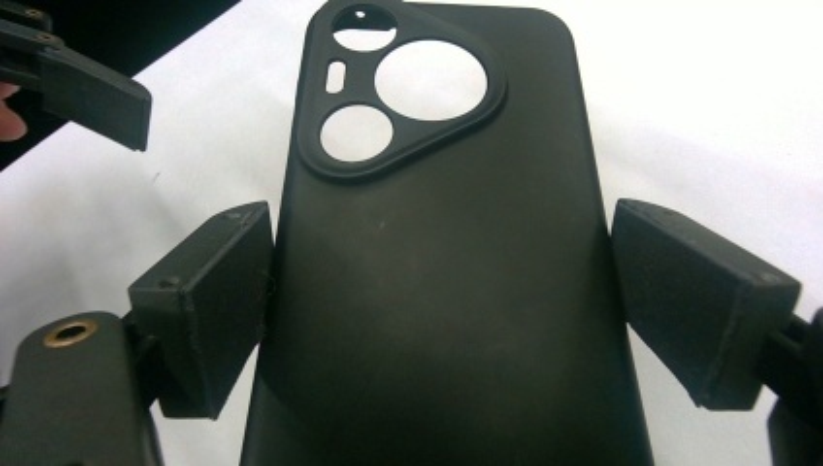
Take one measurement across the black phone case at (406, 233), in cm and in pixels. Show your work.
Actual span ≈ 7.2 cm
Endpoints: (278, 233), (606, 233)
Span in pixels = 606 − 278 = 328 px
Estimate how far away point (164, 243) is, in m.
0.254
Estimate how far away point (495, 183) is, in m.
0.095
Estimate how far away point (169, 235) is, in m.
0.256
